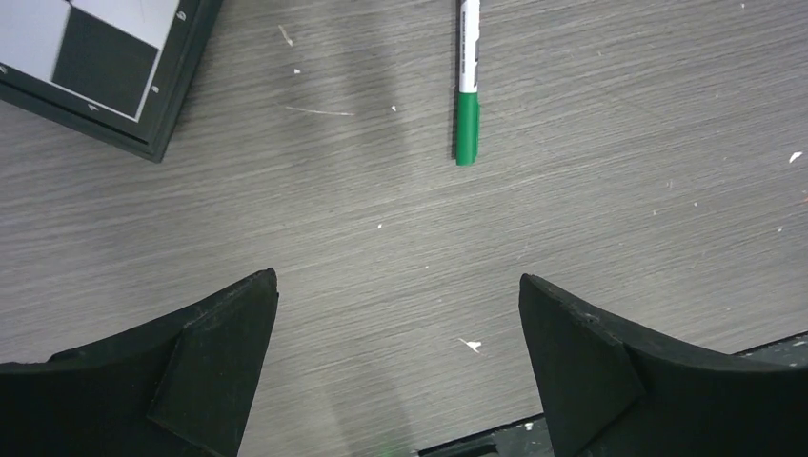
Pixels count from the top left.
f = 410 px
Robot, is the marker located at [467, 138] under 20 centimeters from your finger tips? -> Yes.
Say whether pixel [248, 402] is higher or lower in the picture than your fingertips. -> Lower.
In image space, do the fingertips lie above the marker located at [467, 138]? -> No.
